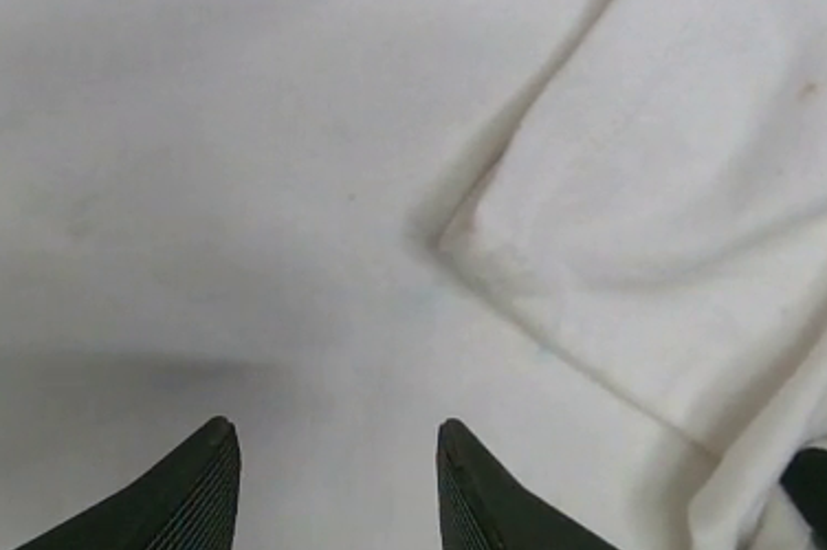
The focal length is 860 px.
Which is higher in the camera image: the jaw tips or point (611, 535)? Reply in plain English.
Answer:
The jaw tips are higher in the camera image.
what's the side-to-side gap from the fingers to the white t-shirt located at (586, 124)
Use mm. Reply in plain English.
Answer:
With respect to the gripper tips, the lateral displacement of the white t-shirt located at (586, 124) is 55 millimetres right.
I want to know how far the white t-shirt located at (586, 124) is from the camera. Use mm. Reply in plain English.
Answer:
Seen from the camera, the white t-shirt located at (586, 124) lies at a depth of 191 millimetres.
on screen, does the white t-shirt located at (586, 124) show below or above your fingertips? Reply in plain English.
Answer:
The white t-shirt located at (586, 124) appears above the fingertips in the image.
